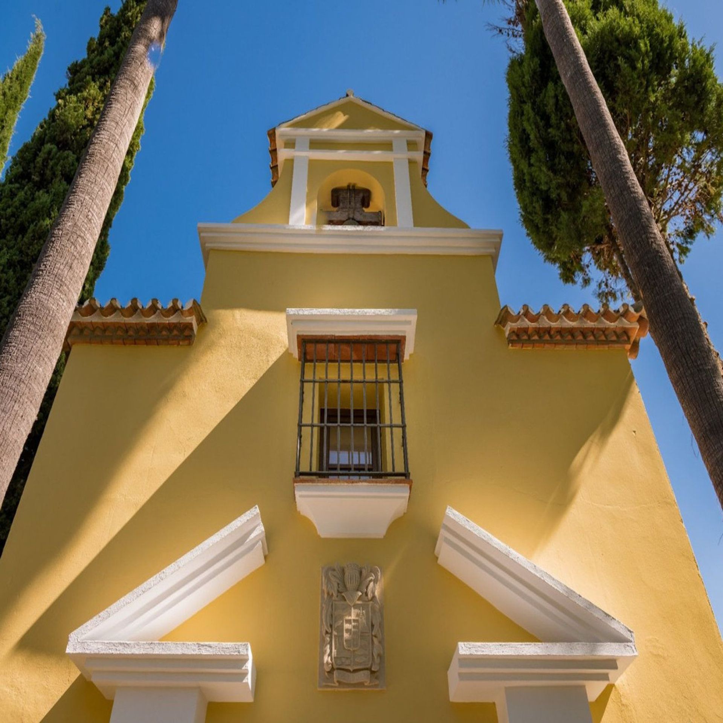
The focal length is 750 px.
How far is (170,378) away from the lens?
696 centimetres

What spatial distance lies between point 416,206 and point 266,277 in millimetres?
2105

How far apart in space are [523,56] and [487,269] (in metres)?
4.57

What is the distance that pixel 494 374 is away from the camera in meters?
7.06

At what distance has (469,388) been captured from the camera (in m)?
6.96

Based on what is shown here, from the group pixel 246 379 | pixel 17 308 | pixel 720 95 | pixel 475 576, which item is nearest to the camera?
pixel 17 308

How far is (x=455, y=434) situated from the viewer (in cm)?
666

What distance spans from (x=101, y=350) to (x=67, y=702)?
321cm

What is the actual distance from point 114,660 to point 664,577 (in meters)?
4.10

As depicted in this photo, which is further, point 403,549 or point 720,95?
point 720,95

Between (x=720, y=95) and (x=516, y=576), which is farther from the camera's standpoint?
(x=720, y=95)

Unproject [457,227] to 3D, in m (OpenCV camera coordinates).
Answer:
(1.09, -1.52, 8.49)

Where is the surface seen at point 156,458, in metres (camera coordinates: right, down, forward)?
(-1.77, 0.83, 6.45)

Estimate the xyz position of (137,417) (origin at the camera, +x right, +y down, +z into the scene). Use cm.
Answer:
(-201, 50, 670)

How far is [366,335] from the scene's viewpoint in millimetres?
6953

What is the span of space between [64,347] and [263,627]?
11.9ft

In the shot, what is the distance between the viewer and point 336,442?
689 cm

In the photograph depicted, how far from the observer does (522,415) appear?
6785 millimetres

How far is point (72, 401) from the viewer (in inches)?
266

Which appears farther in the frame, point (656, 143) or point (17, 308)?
point (656, 143)

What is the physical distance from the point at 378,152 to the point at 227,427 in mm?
4452

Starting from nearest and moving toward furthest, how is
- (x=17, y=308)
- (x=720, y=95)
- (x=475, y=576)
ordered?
(x=17, y=308) → (x=475, y=576) → (x=720, y=95)

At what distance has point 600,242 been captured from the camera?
390 inches
